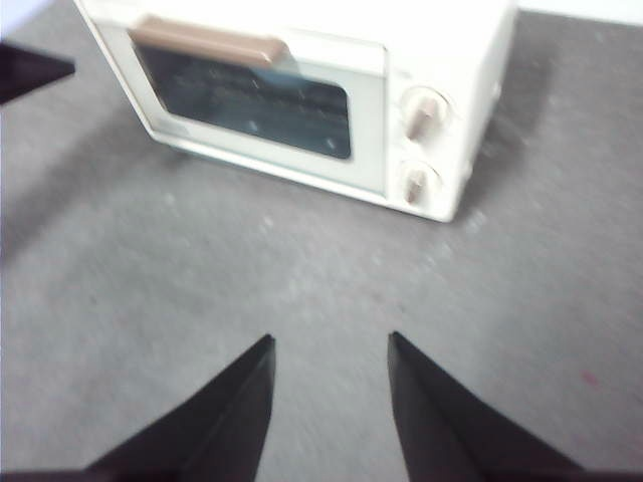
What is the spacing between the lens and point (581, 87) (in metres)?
0.566

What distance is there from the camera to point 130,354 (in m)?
0.413

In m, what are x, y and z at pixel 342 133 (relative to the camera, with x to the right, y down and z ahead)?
(0.011, -0.096, 0.406)

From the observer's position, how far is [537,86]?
22.57 inches

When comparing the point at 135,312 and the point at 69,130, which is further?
the point at 69,130

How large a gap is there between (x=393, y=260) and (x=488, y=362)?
127 mm

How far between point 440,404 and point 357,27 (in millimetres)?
293

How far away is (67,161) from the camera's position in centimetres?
57.1

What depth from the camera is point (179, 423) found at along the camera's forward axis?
0.079 meters

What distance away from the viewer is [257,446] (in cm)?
10.4

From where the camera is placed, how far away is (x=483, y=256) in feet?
1.446

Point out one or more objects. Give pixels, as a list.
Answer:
- oven (301,90)

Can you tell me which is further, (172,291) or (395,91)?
(172,291)

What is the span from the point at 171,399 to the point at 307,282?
157 mm

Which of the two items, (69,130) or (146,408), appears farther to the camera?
(69,130)

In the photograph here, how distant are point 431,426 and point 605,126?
0.558 meters

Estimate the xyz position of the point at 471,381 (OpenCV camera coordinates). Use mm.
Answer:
(117, 117, 374)

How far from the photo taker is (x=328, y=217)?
0.485 m
